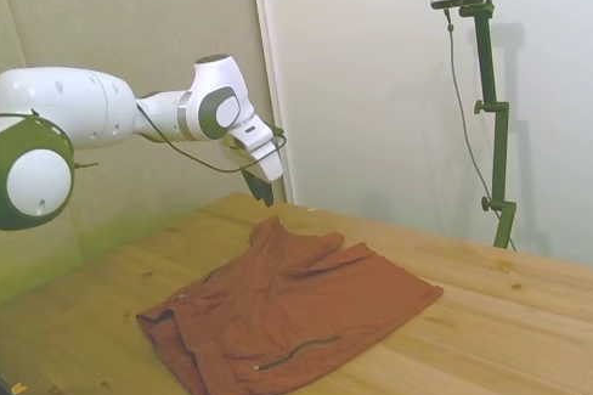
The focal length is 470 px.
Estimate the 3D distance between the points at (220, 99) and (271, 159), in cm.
16.6
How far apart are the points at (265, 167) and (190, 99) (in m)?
0.20
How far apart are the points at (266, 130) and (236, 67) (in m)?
0.13
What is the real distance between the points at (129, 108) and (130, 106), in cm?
0.4
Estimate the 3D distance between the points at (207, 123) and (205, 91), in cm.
6.0
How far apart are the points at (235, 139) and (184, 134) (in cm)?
11.1
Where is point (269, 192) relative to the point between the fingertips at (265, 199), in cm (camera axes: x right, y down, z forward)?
1.1, -2.0, -3.5
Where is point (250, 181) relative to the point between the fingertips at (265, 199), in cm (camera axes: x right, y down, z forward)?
-3.1, -4.3, -1.7
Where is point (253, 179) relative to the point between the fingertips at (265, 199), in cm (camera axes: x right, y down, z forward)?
-2.5, -4.8, -1.7
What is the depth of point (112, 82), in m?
0.63
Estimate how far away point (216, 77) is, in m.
0.87
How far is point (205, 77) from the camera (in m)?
0.86
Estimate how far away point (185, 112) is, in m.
0.83
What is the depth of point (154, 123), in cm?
86.0
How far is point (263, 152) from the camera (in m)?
0.92
